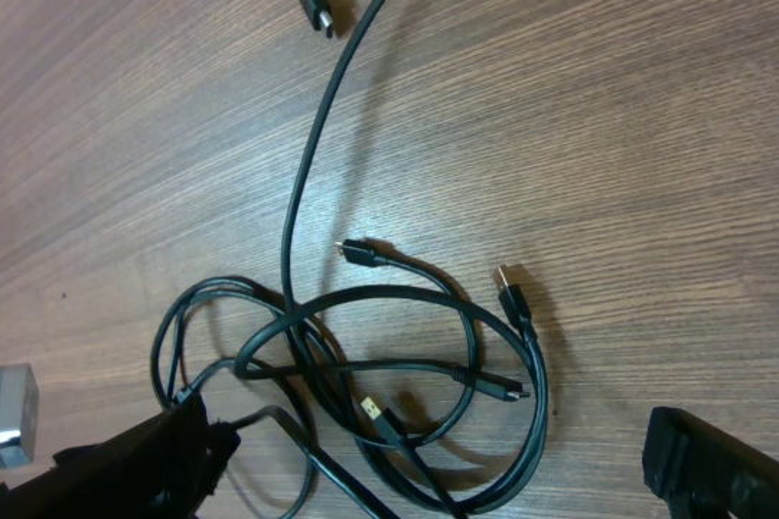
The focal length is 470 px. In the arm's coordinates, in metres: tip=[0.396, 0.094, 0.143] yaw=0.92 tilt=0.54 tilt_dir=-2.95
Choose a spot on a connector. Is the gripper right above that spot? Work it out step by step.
Connector: at (358, 251)
Where the gripper would land: (558, 306)
Gap right in the picture ≈ -0.114 m
Gap up in the picture ≈ 0.025 m
Picture right, in the arm's axes = (cos(yaw), sin(yaw)) = (cos(0.92), sin(0.92)) = (0.606, 0.796)
Picture up, in the arm's axes = (-sin(yaw), cos(yaw)) = (-0.796, 0.606)
Move = gap right · picture right + gap up · picture up = -0.114 · (0.606, 0.796) + 0.025 · (-0.796, 0.606) = (-0.089, -0.076) m
Target = tip + move = (0.396, 0.094) + (-0.089, -0.076) = (0.307, 0.018) m
Distance to move = √((-0.089)² + (-0.076)²) = 0.117 m
Lined up (within 0.02 m)? 0.117 ≥ 0.02, so no
